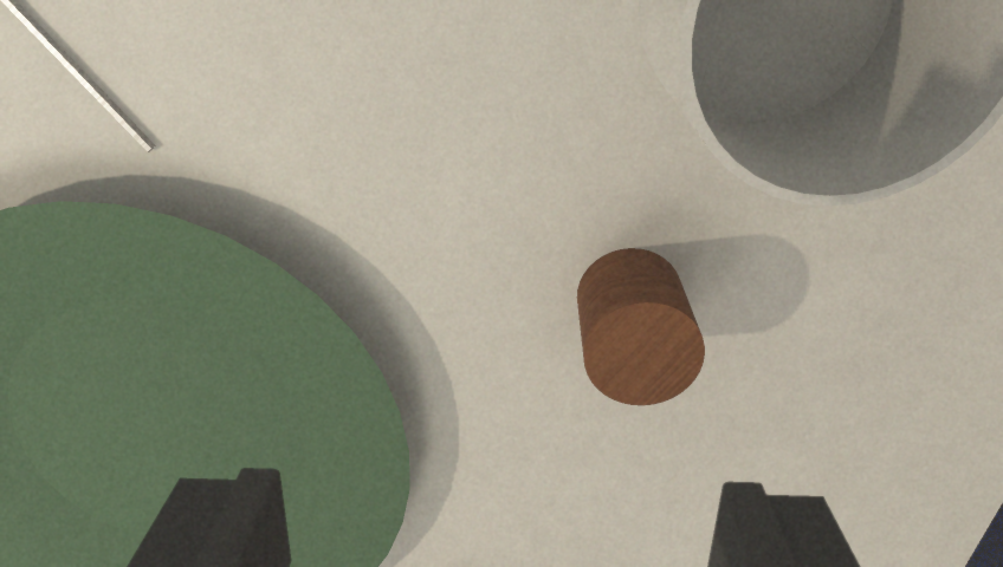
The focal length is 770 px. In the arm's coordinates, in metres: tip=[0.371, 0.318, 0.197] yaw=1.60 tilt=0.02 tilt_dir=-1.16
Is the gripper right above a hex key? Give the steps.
Hex key: at (78, 73)
Going straight down, the gripper lands at: (519, 158)
Gap right in the picture ~ -0.164 m
Gap up in the picture ~ 0.028 m
Picture right, in the arm's axes = (cos(yaw), sin(yaw)) = (cos(1.60), sin(1.60)) = (-0.029, 1.000)
Picture up, in the arm's axes = (-sin(yaw), cos(yaw)) = (-1.000, -0.029)
Move = gap right * picture right + gap up * picture up = -0.164 * (-0.029, 1.000) + 0.028 * (-1.000, -0.029) = (-0.023, -0.165) m
Target = tip + move = (0.371, 0.318) + (-0.023, -0.165) = (0.348, 0.153) m
Length of the move = sqrt((-0.023)**2 + (-0.165)**2) = 0.167 m
Lined up (within 0.02 m)? 0.167 >= 0.02, so no
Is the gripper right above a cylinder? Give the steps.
Cylinder: at (638, 328)
Going straight down, the gripper lands at: (519, 158)
Gap right in the picture ~ 0.045 m
Gap up in the picture ~ -0.046 m
Picture right, in the arm's axes = (cos(yaw), sin(yaw)) = (cos(1.60), sin(1.60)) = (-0.029, 1.000)
Picture up, in the arm's axes = (-sin(yaw), cos(yaw)) = (-1.000, -0.029)
Move = gap right * picture right + gap up * picture up = 0.045 * (-0.029, 1.000) + (-0.046) * (-1.000, -0.029) = (0.045, 0.046) m
Target = tip + move = (0.371, 0.318) + (0.045, 0.046) = (0.416, 0.364) m
Length of the move = sqrt(0.045**2 + 0.046**2) = 0.064 m
Lined up (within 0.02 m)? 0.064 >= 0.02, so no
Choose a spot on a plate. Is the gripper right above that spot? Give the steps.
Plate: at (178, 390)
Going straight down, the gripper lands at: (519, 158)
Gap right in the picture ~ -0.150 m
Gap up in the picture ~ -0.112 m
Picture right, in the arm's axes = (cos(yaw), sin(yaw)) = (cos(1.60), sin(1.60)) = (-0.029, 1.000)
Picture up, in the arm's axes = (-sin(yaw), cos(yaw)) = (-1.000, -0.029)
Move = gap right * picture right + gap up * picture up = -0.150 * (-0.029, 1.000) + (-0.112) * (-1.000, -0.029) = (0.116, -0.147) m
Target = tip + move = (0.371, 0.318) + (0.116, -0.147) = (0.487, 0.171) m
Length of the move = sqrt(0.116**2 + (-0.147)**2) = 0.187 m
Lined up (within 0.02 m)? 0.187 >= 0.02, so no
